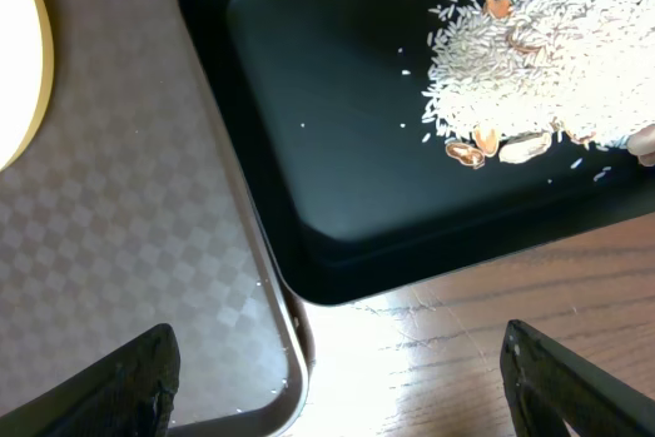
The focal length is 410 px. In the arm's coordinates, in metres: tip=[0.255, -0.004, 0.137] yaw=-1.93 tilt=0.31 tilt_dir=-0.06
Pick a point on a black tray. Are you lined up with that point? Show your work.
Black tray: pixel (383, 217)
Spot straight below the gripper: (355, 235)
Gap right in the picture ≈ 0.016 m
Gap up in the picture ≈ 0.011 m
Picture right, in the arm's axes = (cos(yaw), sin(yaw)) = (cos(-1.93), sin(-1.93)) = (-0.352, -0.936)
Picture up, in the arm's axes = (-sin(yaw), cos(yaw)) = (0.936, -0.352)
Move = gap right · picture right + gap up · picture up = 0.016 · (-0.352, -0.936) + 0.011 · (0.936, -0.352) = (0.005, -0.019) m
Target = tip + move = (0.255, -0.004) + (0.005, -0.019) = (0.260, -0.023) m
Length of the move = √(0.005² + (-0.019)²) = 0.01965 m
Lined up (within 0.02 m)? 0.01965 < 0.02, so yes
